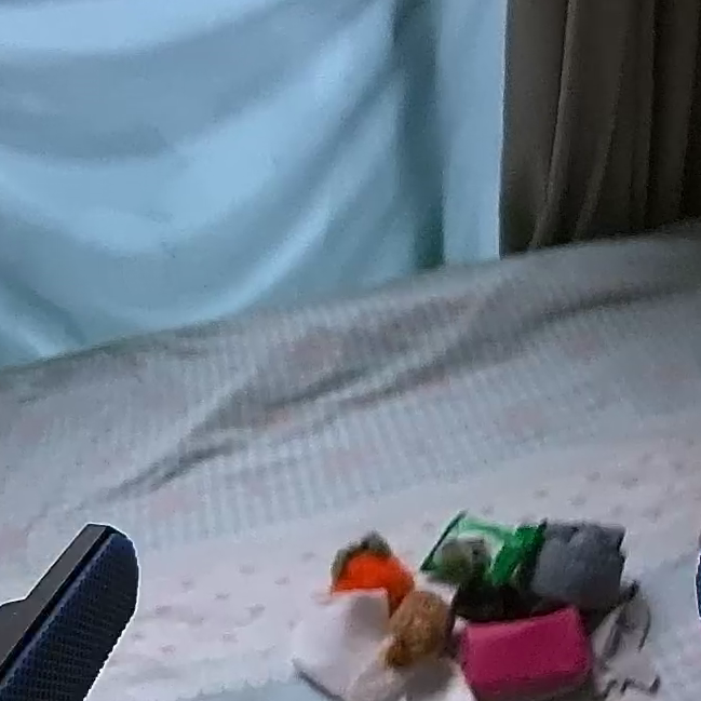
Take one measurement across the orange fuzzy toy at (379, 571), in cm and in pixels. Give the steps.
Actual size ≈ 6.9 cm
Opposite edges: (336, 556), (414, 583)
Apparent size = √((414 − 336)² + (583 − 556)²) = 83 px
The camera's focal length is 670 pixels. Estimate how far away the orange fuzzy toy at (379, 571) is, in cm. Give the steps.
Depth = focal length × actual size ÷ apparent size = 670 × 6.9 ÷ 83 = 55.7 cm
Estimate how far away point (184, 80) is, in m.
0.900
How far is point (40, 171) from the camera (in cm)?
89.2
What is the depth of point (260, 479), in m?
0.692
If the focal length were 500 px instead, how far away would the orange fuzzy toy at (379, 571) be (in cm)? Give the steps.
Depth = focal length × actual size ÷ apparent size = 500 × 6.9 ÷ 83 = 41.6 cm
